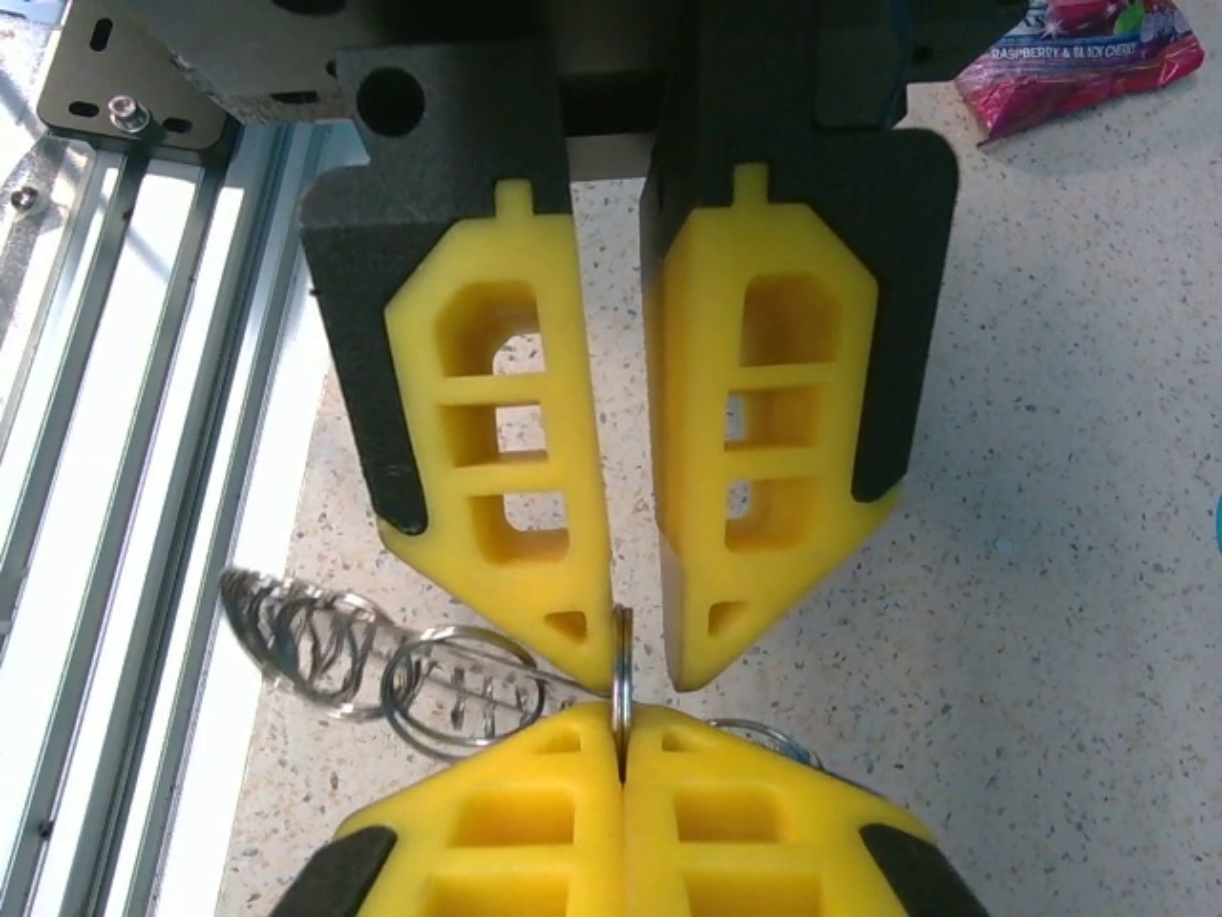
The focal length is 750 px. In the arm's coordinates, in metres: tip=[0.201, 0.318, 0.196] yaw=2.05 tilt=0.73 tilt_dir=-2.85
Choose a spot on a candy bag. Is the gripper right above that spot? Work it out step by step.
Candy bag: at (1075, 56)
Going straight down, the gripper lands at: (540, 690)
Offset right in the image ~ 0.240 m
Offset up in the image ~ 0.279 m
Image right, in the arm's axes = (cos(yaw), sin(yaw)) = (cos(2.05), sin(2.05)) = (-0.461, 0.887)
Image up, in the arm's axes = (-sin(yaw), cos(yaw)) = (-0.887, -0.461)
Move = offset right * image right + offset up * image up = 0.240 * (-0.461, 0.887) + 0.279 * (-0.887, -0.461) = (-0.358, 0.084) m
Target = tip + move = (0.201, 0.318) + (-0.358, 0.084) = (-0.157, 0.402) m
Length of the move = sqrt((-0.358)**2 + 0.084**2) = 0.368 m
Lined up (within 0.02 m)? 0.368 >= 0.02, so no
